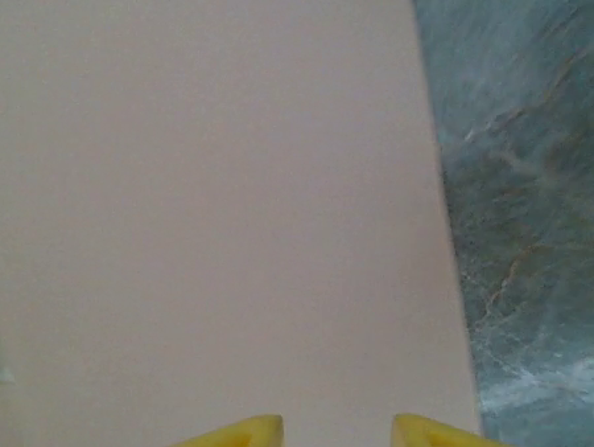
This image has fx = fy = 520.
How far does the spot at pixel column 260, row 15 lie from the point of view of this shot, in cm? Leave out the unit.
12.0
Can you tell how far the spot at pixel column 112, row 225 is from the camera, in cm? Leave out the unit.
16.5
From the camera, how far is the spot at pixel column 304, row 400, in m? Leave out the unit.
0.148
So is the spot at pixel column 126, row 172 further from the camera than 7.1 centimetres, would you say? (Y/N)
Y.
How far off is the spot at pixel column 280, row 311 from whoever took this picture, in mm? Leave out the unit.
143
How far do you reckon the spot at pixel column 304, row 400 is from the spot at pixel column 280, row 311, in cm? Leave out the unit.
2.8
